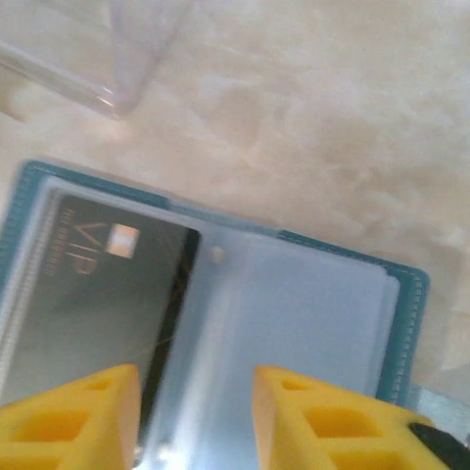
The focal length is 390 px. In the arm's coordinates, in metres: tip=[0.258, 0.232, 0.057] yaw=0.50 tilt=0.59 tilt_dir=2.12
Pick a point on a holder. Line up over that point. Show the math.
Holder: at (312, 313)
Spot straight below the gripper: (200, 355)
Gap right in the picture ≈ 0.043 m
Gap up in the picture ≈ 0.013 m
Picture right, in the arm's axes = (cos(yaw), sin(yaw)) = (cos(0.50), sin(0.50)) = (0.878, 0.479)
Picture up, in the arm's axes = (-sin(yaw), cos(yaw)) = (-0.479, 0.878)
Move = gap right * picture right + gap up * picture up = 0.043 * (0.878, 0.479) + 0.013 * (-0.479, 0.878) = (0.032, 0.032) m
New position = tip + move = (0.258, 0.232) + (0.032, 0.032) = (0.290, 0.264) m
Distance to move = sqrt(0.032^2 + 0.032^2) = 0.045 m
Lined up to begin with (within 0.02 m)? 0.045 >= 0.02, so no
